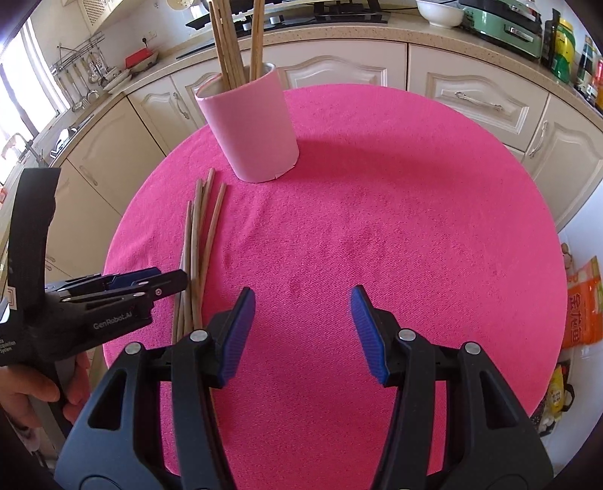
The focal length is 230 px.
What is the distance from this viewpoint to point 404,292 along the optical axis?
153 mm

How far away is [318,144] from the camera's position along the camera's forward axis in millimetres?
256

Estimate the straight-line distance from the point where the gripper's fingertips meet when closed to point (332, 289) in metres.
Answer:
0.041

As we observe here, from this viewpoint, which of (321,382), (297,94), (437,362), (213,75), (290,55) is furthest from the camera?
(213,75)

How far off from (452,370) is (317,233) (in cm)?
14.7

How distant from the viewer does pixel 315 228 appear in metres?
0.195

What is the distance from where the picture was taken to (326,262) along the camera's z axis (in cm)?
17.7

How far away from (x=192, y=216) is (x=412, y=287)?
0.221 m

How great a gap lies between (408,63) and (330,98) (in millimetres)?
287

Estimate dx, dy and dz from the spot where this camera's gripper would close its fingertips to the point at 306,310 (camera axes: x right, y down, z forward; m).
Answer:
(0.001, 0.019, 0.031)

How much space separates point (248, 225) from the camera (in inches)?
8.26

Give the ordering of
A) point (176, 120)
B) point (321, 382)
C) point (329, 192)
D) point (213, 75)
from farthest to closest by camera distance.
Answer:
point (176, 120)
point (213, 75)
point (329, 192)
point (321, 382)

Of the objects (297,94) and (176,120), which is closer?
(297,94)

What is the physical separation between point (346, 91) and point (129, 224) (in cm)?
38.3

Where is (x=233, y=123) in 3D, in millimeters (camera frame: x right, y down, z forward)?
(-60, -93, 178)

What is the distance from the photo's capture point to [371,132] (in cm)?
25.4

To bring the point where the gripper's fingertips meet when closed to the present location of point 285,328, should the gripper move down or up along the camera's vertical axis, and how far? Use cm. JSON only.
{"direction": "down", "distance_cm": 3.2}

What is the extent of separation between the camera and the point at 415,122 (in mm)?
255

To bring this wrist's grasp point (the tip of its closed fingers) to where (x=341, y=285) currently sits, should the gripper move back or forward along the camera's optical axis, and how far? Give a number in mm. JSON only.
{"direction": "forward", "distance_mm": 37}

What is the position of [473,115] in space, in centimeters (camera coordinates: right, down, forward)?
(44.3, -30.4, 42.3)

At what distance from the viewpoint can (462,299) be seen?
0.458ft

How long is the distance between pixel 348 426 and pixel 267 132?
0.243 meters

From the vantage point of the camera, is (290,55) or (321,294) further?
(290,55)

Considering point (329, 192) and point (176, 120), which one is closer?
point (329, 192)

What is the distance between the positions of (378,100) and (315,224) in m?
0.239

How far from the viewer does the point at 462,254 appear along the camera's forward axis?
0.157m

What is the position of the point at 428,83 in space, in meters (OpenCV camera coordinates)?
(0.305, -0.362, 0.417)
